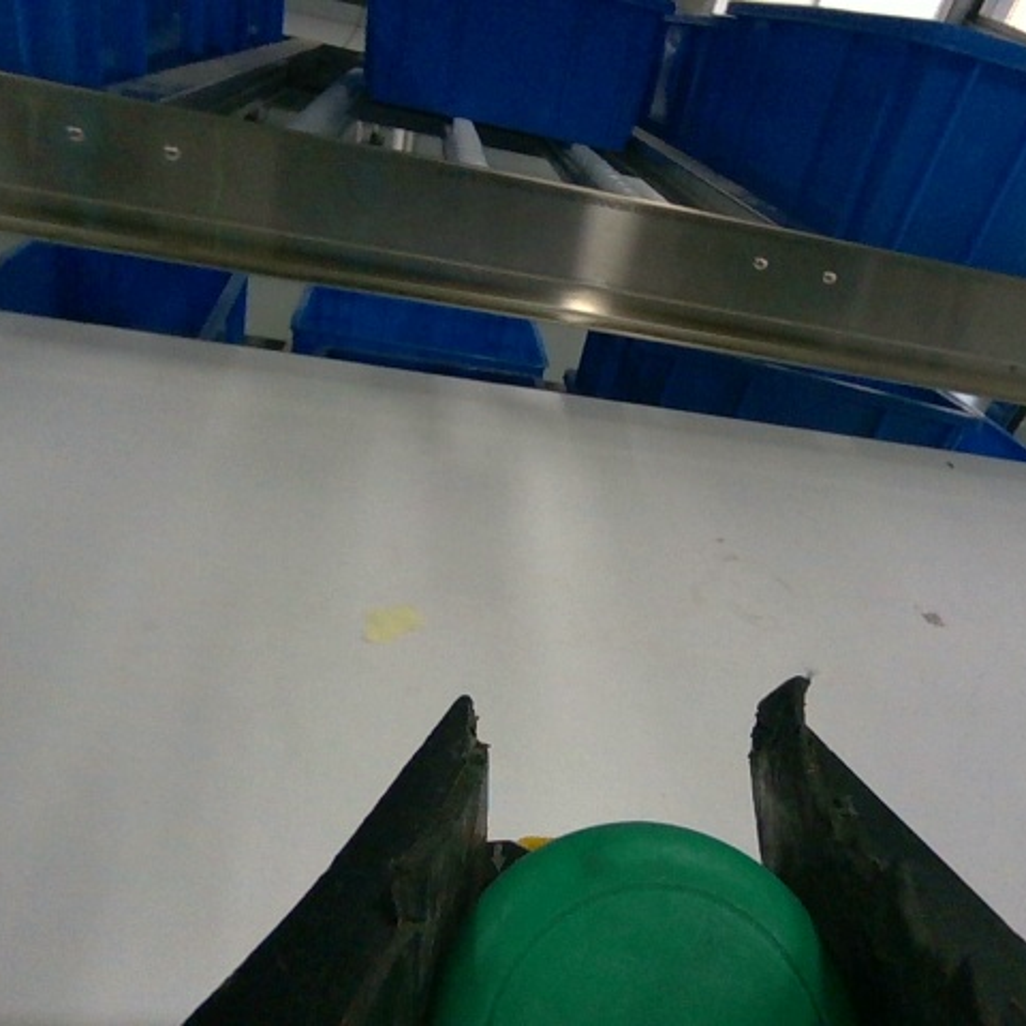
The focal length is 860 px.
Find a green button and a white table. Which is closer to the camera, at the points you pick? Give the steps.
Green button: pixel (638, 933), depth ≈ 7.1 cm
White table: pixel (272, 533), depth ≈ 50.3 cm
Comparison: 7.1 < 50.3
Closer to the camera: green button
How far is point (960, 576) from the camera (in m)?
0.64
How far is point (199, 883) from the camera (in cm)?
33.8
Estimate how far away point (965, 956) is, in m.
0.06
